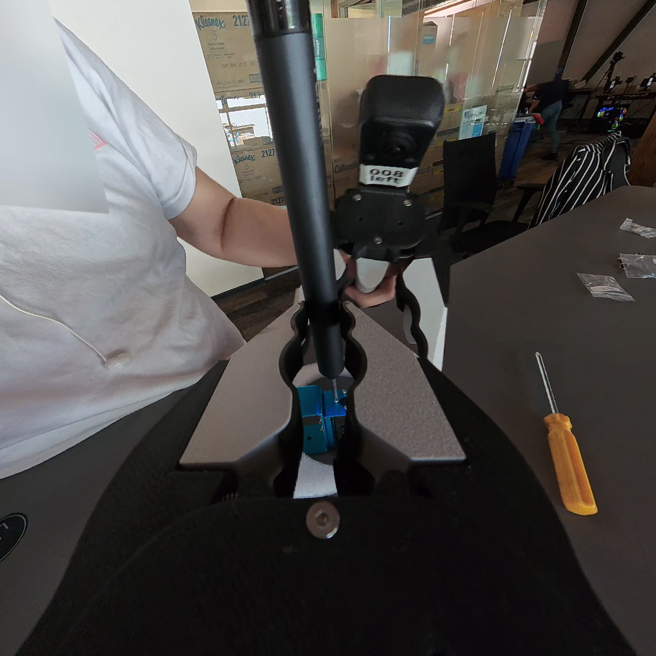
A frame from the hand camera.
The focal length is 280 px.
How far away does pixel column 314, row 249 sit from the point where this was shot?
It's roughly 11.2 cm from the lens.
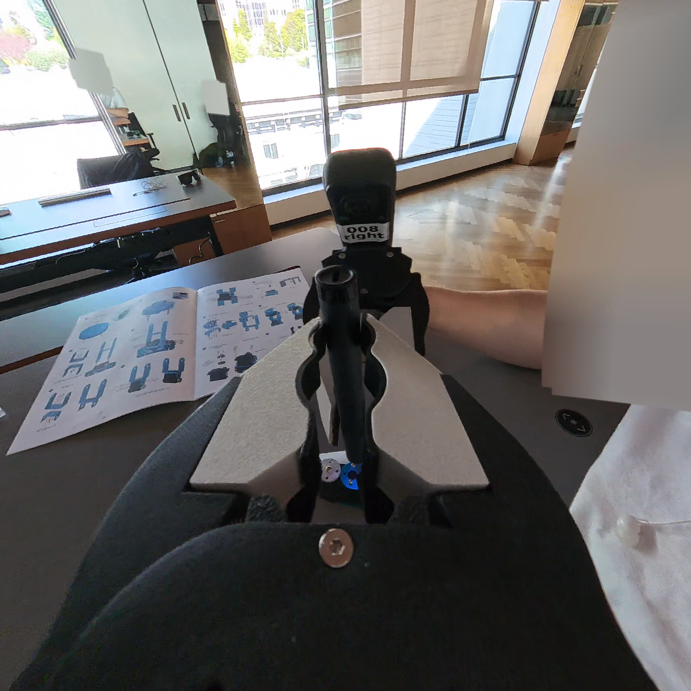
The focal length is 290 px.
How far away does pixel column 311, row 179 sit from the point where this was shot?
It's roughly 371.7 cm from the lens.
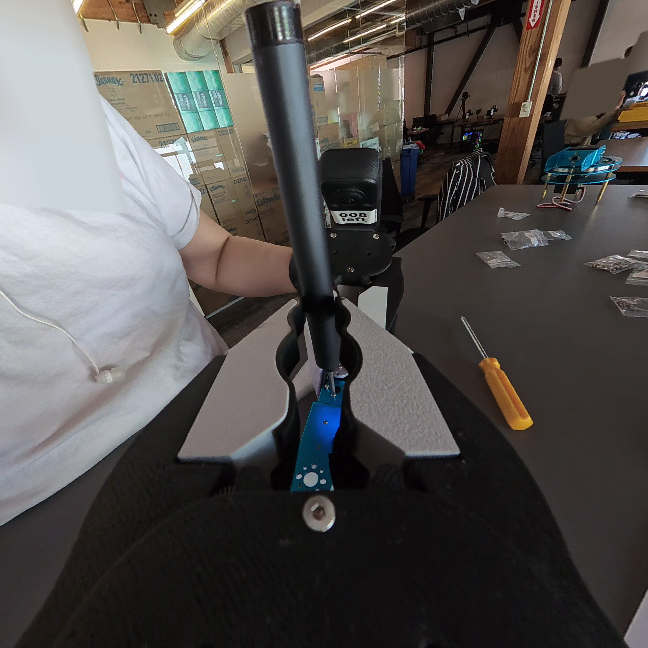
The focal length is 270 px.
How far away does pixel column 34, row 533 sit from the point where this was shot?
It's roughly 20.3 cm from the lens.
